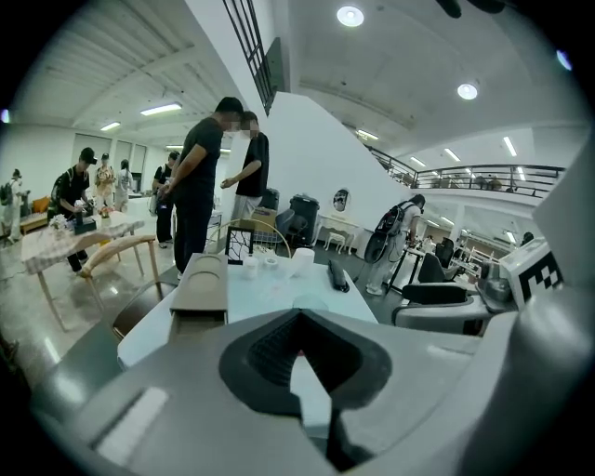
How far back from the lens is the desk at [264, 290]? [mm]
427 mm, roughly.

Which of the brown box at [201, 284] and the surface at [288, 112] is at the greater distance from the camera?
The surface at [288, 112], I'd say.

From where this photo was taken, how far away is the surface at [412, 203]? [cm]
Estimated at 132.0 cm.

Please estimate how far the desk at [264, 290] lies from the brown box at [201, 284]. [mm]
Somewhere around 195 mm.

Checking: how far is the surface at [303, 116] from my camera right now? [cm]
Maybe 258.4 cm.

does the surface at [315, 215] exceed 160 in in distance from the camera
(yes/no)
no

